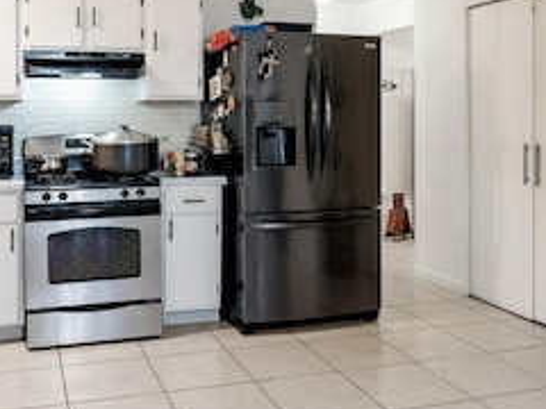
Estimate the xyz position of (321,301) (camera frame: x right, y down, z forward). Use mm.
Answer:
(273, 575, 4097)

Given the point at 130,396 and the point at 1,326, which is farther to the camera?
the point at 1,326

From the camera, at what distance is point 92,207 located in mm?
3616

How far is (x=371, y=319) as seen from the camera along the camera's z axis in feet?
14.1

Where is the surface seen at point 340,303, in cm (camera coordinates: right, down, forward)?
(39, 59, 414)

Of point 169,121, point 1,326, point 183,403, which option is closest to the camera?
point 183,403

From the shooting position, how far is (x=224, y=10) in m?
4.46

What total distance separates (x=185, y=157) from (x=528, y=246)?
2.27 meters

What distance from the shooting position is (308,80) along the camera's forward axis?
3.86 m

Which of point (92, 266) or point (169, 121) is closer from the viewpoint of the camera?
point (92, 266)

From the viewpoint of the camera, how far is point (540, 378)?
347 cm

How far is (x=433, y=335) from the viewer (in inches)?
160

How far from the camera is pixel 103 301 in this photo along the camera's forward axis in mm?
3684

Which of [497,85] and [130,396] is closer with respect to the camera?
[130,396]

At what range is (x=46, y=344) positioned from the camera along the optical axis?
141 inches

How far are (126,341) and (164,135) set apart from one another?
4.72ft

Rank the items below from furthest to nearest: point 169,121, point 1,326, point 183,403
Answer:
point 169,121, point 1,326, point 183,403

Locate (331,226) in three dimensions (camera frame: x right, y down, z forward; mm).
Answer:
(332, 114, 4055)

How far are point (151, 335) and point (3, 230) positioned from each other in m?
1.06

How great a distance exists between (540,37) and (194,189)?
7.76 ft

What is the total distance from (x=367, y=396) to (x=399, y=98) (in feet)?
13.8

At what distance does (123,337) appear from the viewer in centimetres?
375

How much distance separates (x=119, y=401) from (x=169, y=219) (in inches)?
47.3
